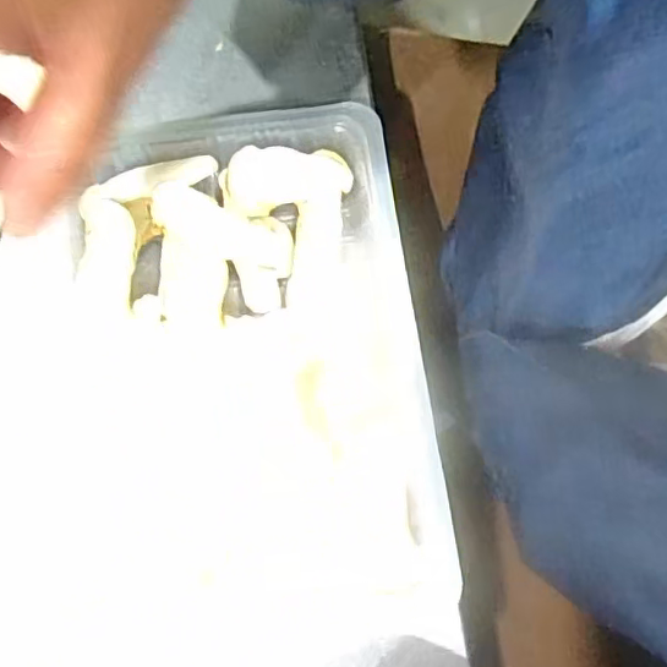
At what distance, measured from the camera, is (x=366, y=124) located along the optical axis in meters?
0.297

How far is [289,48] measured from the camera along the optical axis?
0.320 meters

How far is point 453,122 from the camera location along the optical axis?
411mm

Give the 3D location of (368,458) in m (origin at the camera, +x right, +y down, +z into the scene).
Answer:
(0.014, 0.049, 0.270)

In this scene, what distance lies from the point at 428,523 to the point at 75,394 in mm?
151

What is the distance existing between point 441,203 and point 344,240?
5.22 inches

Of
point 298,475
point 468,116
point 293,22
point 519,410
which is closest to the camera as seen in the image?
point 519,410

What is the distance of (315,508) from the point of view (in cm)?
26.9

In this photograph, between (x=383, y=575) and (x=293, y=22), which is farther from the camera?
(x=293, y=22)

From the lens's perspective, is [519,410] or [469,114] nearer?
[519,410]

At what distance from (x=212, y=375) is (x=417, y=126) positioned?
215 millimetres

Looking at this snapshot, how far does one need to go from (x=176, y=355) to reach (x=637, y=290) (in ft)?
0.567

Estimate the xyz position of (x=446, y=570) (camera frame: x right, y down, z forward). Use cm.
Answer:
(4.2, 8.9, 25.3)

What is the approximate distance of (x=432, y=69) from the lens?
16.32 inches

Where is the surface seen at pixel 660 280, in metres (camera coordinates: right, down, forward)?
(0.090, -0.014, 0.194)

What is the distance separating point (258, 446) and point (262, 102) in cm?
15.9

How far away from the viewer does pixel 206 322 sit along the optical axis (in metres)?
0.281

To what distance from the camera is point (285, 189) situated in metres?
0.295

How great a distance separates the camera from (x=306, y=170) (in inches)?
11.68

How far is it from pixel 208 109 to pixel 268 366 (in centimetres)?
12.7

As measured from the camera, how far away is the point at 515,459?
0.859 feet

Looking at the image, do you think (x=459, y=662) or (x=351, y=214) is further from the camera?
(x=351, y=214)

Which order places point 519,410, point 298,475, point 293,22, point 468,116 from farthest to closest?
point 468,116 > point 293,22 > point 298,475 > point 519,410
